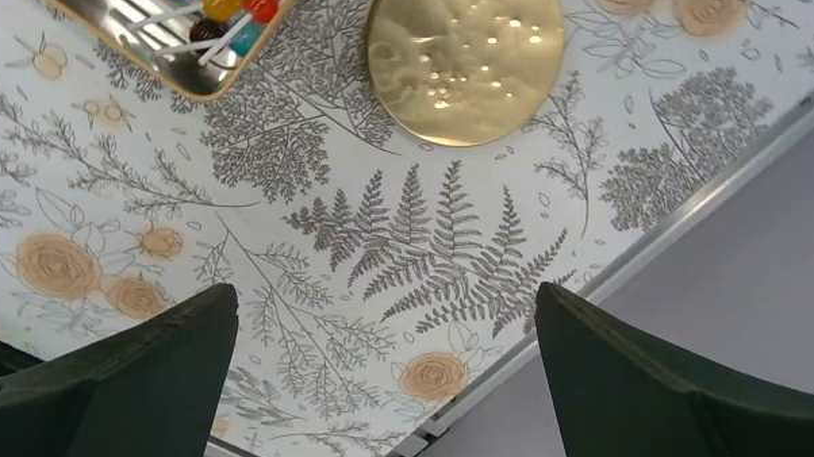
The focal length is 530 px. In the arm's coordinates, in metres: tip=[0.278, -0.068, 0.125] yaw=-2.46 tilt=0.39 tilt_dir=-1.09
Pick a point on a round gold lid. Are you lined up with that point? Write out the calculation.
Round gold lid: pixel (464, 25)
Going straight down, the gripper lands at: (368, 154)
Error right in the image ≈ 0.039 m
Error up in the image ≈ 0.058 m
Image right, in the arm's axes = (cos(yaw), sin(yaw)) = (cos(-2.46), sin(-2.46)) = (-0.777, -0.630)
Image up, in the arm's axes = (-sin(yaw), cos(yaw)) = (0.630, -0.777)
Move = error right · image right + error up · image up = 0.039 · (-0.777, -0.630) + 0.058 · (0.630, -0.777) = (0.006, -0.070) m
Target = tip + move = (0.278, -0.068) + (0.006, -0.070) = (0.284, -0.138) m
Length of the move = √(0.006² + (-0.070)²) = 0.070 m
Lined up (within 0.02 m)? 0.070 ≥ 0.02, so no
